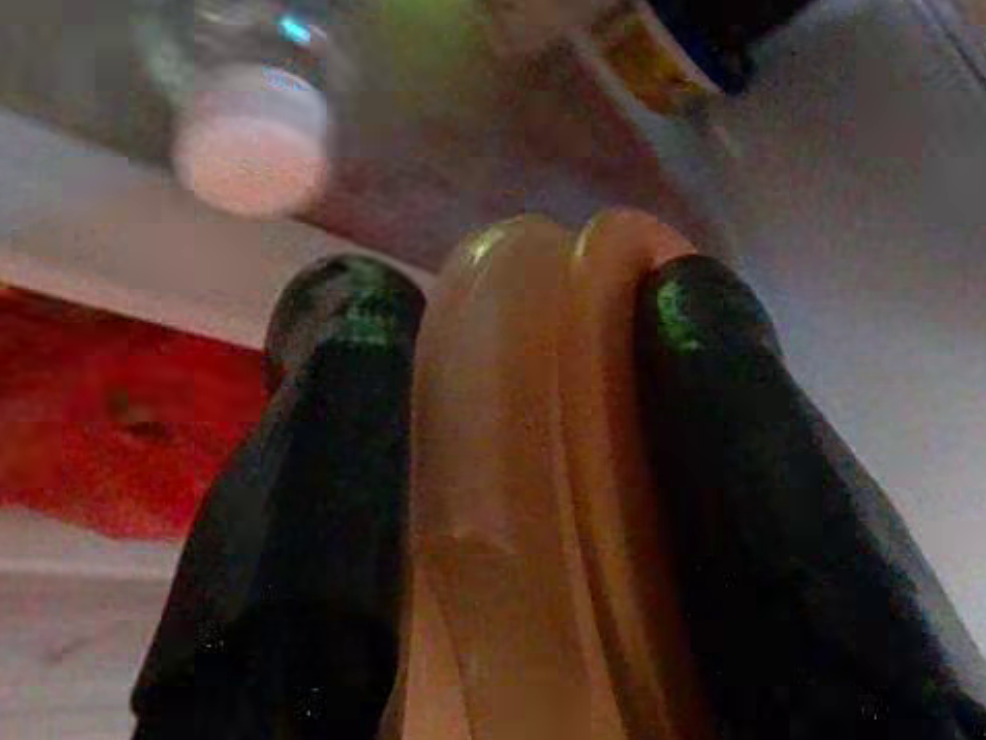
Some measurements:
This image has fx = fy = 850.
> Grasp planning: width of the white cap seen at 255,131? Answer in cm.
2.9 cm
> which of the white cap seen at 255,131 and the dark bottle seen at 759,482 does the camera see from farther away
the white cap
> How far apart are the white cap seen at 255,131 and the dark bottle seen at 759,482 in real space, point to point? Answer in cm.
12.7 cm
